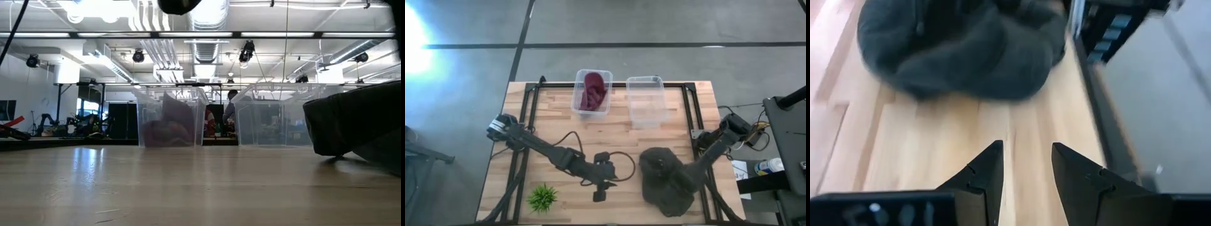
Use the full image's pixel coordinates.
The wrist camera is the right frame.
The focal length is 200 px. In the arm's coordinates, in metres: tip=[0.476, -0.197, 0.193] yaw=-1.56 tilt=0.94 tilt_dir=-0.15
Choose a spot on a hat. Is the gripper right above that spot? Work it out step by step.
Hat: pixel (960, 51)
Spot straight below the gripper: (989, 207)
Error right in the picture ≈ -0.060 m
Error up in the picture ≈ 0.166 m
Picture right, in the arm's axes = (cos(yaw), sin(yaw)) = (cos(-1.56), sin(-1.56)) = (0.011, -1.000)
Picture up, in the arm's axes = (-sin(yaw), cos(yaw)) = (1.000, 0.011)
Move = error right × picture right + error up × picture up = -0.060 × (0.011, -1.000) + 0.166 × (1.000, 0.011) = (0.165, 0.062) m
Goal = tip + move = (0.476, -0.197) + (0.165, 0.062) = (0.641, -0.135) m
Distance to move = √(0.165² + 0.062²) = 0.176 m
Lined up (within 0.02 m)? 0.176 ≥ 0.02, so no
